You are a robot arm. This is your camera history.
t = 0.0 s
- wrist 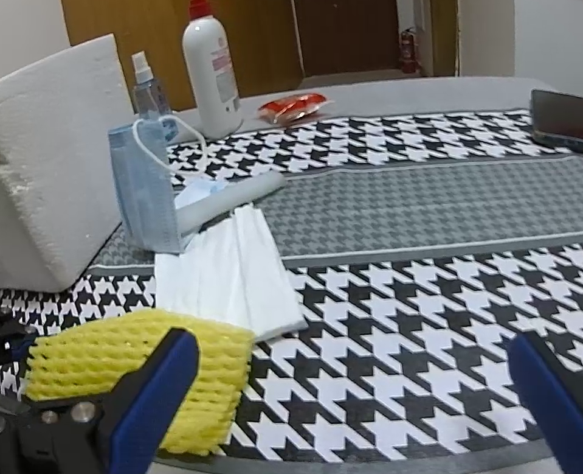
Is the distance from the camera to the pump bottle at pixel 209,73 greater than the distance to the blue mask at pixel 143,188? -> yes
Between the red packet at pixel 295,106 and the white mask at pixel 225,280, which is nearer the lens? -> the white mask
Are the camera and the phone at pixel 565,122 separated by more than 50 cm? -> no
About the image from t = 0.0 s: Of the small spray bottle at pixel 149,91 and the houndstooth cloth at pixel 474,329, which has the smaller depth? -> the houndstooth cloth
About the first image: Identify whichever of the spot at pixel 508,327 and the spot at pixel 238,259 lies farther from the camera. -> the spot at pixel 238,259
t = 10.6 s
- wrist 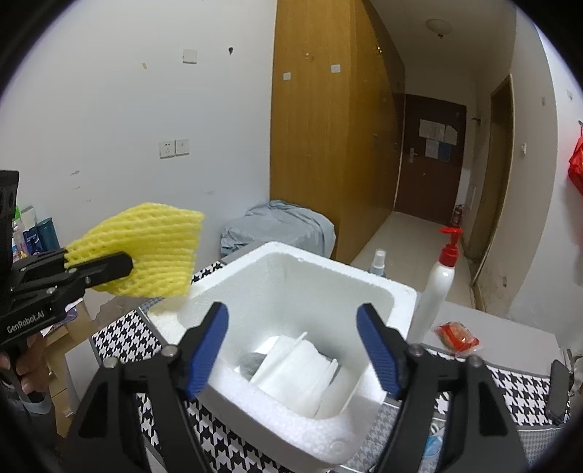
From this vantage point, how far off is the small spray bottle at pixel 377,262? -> ~34 cm
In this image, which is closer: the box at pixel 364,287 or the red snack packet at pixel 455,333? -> the box
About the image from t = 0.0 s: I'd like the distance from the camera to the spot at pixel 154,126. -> ~23 cm
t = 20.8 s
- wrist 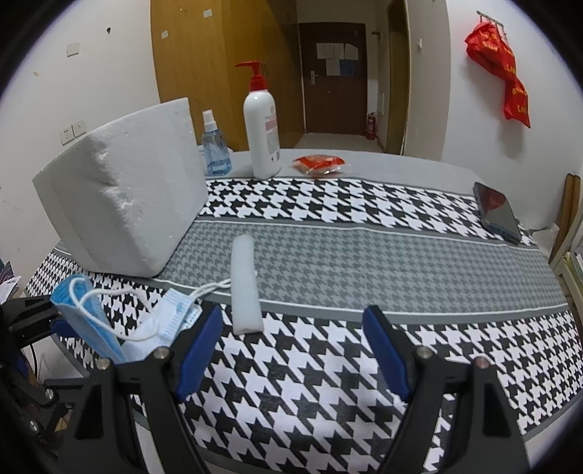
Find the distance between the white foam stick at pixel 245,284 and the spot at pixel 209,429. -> ~12 cm
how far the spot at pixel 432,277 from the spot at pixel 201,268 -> ~23 cm
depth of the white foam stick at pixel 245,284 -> ~18 cm
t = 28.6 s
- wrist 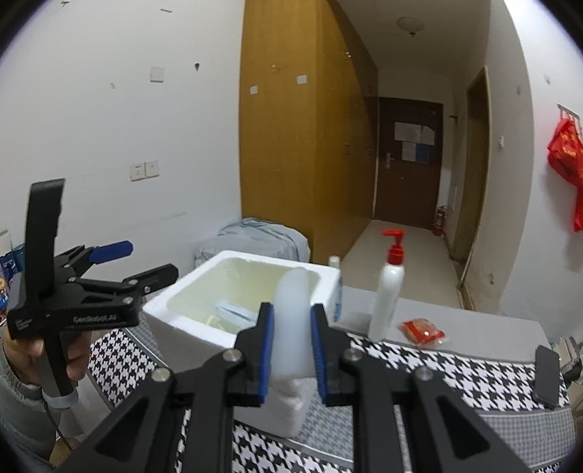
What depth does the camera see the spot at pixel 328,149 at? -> ~155 cm
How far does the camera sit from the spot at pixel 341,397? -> ~6 cm
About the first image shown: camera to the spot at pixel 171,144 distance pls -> ~46 cm
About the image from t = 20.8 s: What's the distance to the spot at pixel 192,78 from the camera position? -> ~104 cm
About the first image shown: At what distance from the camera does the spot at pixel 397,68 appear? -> ~347 cm
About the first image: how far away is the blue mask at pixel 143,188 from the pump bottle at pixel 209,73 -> ~22 cm
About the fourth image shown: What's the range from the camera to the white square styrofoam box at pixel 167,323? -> ~19 cm
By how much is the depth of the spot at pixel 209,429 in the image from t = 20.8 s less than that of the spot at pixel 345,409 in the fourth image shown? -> 15 cm
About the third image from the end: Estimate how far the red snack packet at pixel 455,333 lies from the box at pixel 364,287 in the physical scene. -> ~26 cm
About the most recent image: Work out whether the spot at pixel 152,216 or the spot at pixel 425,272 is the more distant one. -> the spot at pixel 425,272
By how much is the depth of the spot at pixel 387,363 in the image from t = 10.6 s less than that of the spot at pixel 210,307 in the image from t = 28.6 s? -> 22 cm
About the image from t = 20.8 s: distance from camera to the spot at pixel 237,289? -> ~18 cm
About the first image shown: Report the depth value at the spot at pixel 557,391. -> ~7 cm
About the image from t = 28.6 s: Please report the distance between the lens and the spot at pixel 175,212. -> ~123 cm
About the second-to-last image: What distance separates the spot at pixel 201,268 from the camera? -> ~21 cm
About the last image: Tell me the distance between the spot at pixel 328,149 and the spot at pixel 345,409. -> ~155 cm
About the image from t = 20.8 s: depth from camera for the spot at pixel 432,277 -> ~18 cm
